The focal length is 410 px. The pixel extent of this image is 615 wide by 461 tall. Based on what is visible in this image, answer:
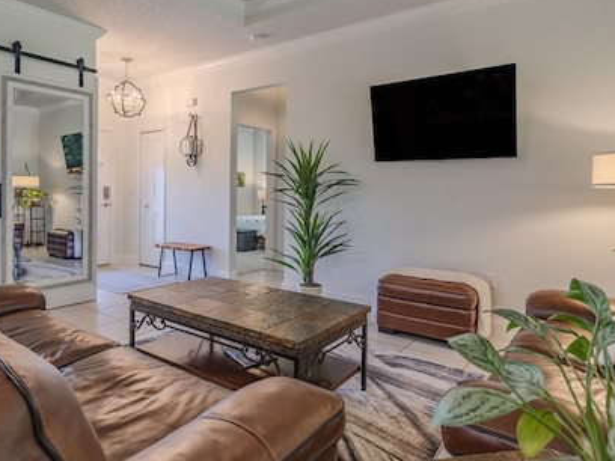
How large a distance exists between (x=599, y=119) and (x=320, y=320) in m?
2.61

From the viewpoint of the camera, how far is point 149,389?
157cm

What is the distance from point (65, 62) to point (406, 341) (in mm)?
4137

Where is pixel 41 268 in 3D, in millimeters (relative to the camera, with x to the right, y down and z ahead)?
(-2657, 372, 4207)

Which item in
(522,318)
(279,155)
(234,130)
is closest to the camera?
(522,318)

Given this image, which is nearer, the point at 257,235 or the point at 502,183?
the point at 502,183

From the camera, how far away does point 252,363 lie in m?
2.38

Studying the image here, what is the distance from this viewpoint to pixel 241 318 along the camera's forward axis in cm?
227

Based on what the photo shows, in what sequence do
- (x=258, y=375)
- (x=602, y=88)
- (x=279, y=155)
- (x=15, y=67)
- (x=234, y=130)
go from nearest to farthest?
1. (x=258, y=375)
2. (x=602, y=88)
3. (x=15, y=67)
4. (x=234, y=130)
5. (x=279, y=155)

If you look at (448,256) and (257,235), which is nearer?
(448,256)

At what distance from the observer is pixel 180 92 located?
571 centimetres

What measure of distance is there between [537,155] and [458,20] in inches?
54.6

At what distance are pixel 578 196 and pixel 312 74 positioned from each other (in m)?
2.84

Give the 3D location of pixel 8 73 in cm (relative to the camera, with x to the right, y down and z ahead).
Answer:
(-266, -141, 362)

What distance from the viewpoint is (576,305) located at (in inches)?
87.3

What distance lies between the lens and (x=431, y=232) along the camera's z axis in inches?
149

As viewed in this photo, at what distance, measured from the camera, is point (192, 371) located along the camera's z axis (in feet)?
7.49

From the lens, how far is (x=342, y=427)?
1.28m

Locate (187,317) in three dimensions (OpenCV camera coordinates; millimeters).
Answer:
(-677, 486, 2384)

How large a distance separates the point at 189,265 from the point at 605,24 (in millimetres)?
5107

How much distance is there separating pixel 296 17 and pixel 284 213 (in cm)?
249

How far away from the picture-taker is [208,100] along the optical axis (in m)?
5.41
